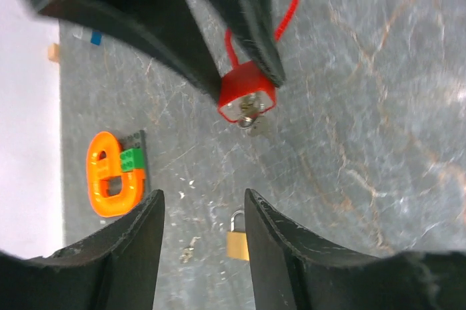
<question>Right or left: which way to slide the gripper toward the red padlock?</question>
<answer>right</answer>
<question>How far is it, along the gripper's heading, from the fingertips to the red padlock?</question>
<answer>roughly 6.1 cm</answer>
